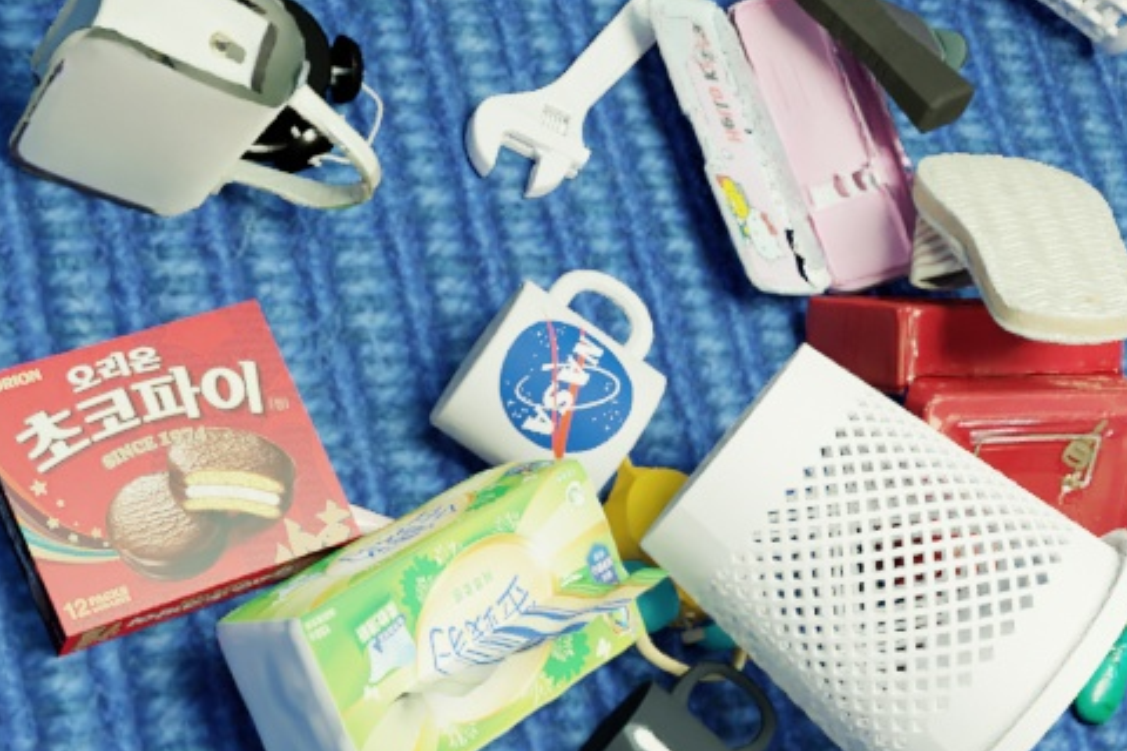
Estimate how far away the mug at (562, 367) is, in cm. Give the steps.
Opposite edges: (616, 278), (489, 464)
True size ≈ 12.0 cm
Size in pixels = √((616 − 489)² + (464 − 278)²) = 225 px
Focal length ≈ 2150 px
Distance from the camera = focal length × true size ÷ size in pixels = 2150 × 12.0 ÷ 225 = 114.7 cm
